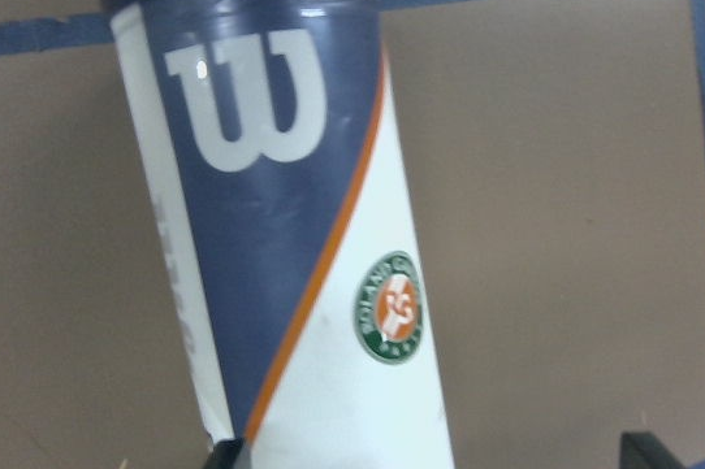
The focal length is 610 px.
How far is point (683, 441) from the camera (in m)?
0.307
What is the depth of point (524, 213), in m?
0.265
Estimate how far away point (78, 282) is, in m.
0.210
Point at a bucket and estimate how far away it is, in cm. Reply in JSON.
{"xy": [294, 283], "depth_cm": 15.5}
